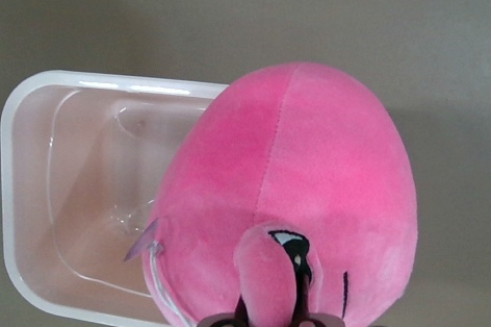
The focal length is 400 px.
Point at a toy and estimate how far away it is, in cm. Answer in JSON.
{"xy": [287, 185], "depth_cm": 18.8}
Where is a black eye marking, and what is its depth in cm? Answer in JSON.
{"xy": [345, 276], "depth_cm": 19.7}
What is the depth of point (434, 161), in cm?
46.4
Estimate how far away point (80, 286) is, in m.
0.42
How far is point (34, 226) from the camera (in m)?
0.41
